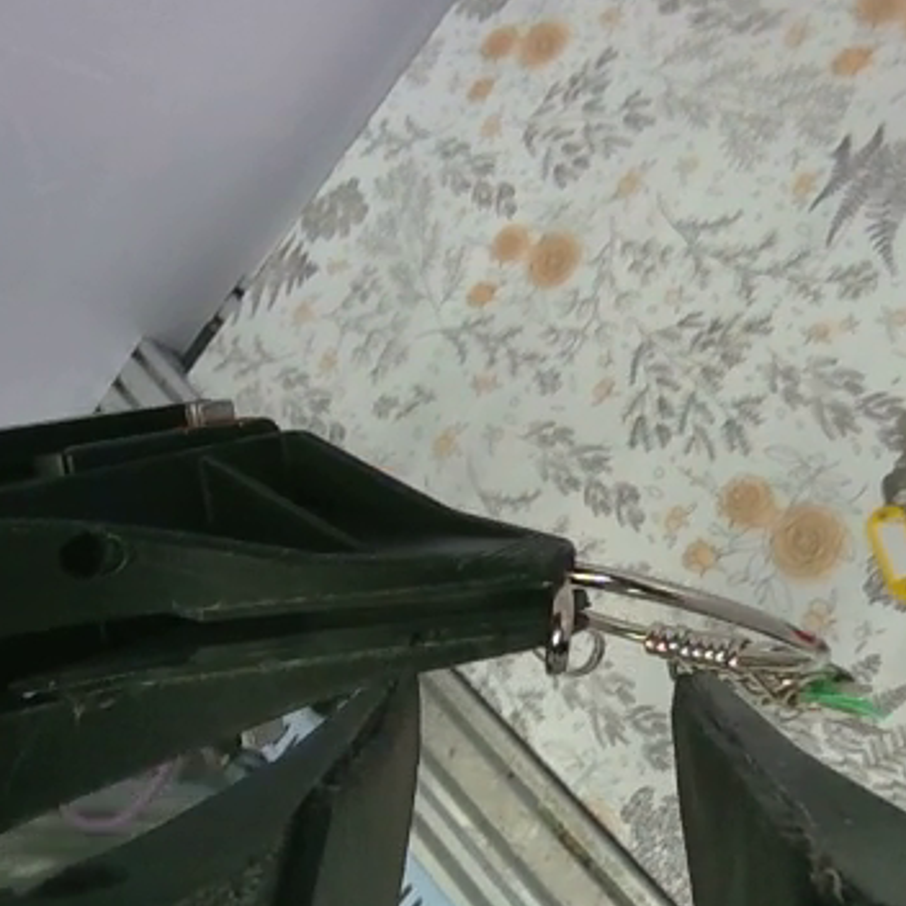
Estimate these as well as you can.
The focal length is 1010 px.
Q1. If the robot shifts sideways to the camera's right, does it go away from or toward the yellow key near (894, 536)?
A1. toward

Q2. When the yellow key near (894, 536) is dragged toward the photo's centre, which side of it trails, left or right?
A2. right

